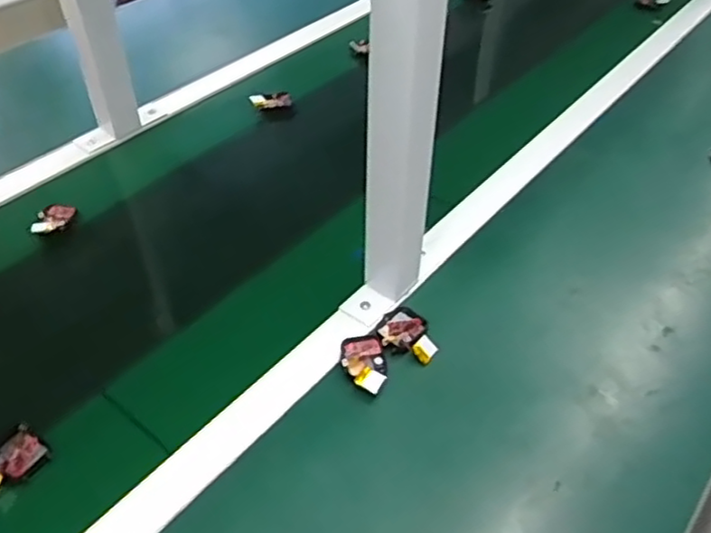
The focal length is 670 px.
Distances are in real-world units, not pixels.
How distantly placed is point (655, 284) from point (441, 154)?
3.458 ft

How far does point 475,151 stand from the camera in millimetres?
1626

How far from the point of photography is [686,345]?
1.966ft

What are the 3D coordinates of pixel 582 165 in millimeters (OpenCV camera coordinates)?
(276, -123, 810)

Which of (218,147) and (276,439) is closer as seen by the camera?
(276,439)

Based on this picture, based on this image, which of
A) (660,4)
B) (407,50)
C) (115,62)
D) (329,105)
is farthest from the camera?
(660,4)

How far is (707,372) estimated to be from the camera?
0.591 meters

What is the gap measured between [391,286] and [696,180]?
15.74 inches

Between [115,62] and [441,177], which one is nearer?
[115,62]

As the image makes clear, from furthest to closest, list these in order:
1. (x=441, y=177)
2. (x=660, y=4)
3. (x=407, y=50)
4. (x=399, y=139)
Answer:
(x=441, y=177), (x=660, y=4), (x=399, y=139), (x=407, y=50)

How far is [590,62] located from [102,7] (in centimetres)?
87.3

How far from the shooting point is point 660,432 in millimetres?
551

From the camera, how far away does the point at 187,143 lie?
910 mm

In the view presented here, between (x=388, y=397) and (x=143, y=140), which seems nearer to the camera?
(x=388, y=397)

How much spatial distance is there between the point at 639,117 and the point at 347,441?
2.048 feet

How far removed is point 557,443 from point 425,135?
267mm

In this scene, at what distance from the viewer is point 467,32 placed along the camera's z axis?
138.8 cm

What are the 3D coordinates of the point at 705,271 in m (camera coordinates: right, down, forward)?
(0.341, 0.005, 0.646)

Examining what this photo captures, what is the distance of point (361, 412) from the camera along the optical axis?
550mm

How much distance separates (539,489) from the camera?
0.507m

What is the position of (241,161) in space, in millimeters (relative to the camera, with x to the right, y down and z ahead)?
(-158, -147, 927)

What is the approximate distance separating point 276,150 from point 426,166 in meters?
0.412

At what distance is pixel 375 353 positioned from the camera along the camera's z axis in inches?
22.92
